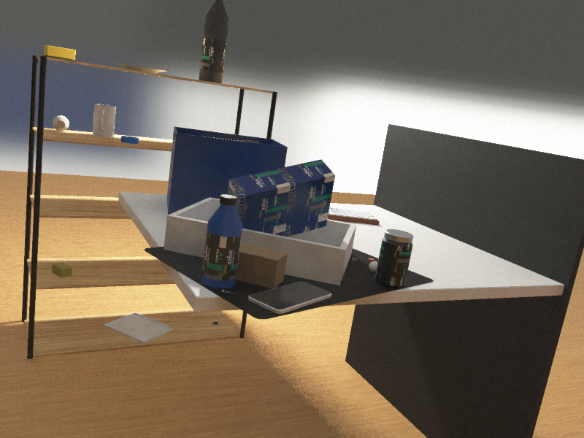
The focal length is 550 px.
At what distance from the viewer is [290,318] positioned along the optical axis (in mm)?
2588

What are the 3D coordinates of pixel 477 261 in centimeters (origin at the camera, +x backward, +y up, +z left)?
(-146.5, -11.4, -49.8)

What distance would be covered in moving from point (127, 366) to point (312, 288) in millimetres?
1182

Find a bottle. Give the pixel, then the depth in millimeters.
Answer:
(222, 245), 969 millimeters

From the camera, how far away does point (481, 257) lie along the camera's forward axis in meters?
1.520

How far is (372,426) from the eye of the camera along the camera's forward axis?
1.808 metres

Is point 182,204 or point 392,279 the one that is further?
point 182,204

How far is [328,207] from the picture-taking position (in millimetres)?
1233

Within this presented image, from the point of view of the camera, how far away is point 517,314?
4.884 ft

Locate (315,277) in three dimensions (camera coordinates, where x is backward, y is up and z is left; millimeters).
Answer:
(-1107, -118, -48)

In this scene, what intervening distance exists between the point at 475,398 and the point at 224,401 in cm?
79.9

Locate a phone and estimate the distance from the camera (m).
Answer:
(289, 297), 0.971 m

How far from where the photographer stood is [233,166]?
4.845 feet

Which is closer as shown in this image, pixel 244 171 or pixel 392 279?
pixel 392 279

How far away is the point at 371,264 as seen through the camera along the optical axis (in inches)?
47.94

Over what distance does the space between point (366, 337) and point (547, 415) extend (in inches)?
28.80

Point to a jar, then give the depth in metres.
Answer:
(394, 258), 1.118 metres

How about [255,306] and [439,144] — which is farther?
[439,144]

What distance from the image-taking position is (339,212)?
5.802 ft

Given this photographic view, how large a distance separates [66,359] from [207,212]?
38.29 inches

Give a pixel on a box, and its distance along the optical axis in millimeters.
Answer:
(285, 198), 1150 millimeters
